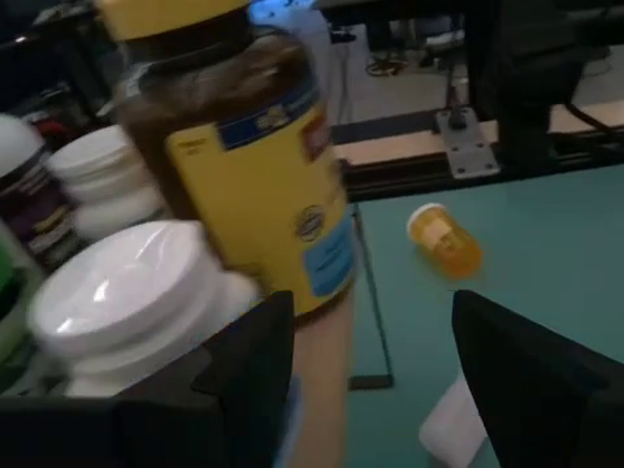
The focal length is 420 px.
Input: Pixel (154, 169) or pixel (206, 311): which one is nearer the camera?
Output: pixel (206, 311)
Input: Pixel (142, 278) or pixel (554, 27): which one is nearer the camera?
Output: pixel (142, 278)
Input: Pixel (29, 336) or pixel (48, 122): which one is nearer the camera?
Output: pixel (29, 336)
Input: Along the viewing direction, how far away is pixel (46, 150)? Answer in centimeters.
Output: 18.1cm
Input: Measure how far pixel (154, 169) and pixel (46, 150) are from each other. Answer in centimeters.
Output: 7.1cm
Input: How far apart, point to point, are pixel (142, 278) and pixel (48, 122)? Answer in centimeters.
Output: 393.2cm
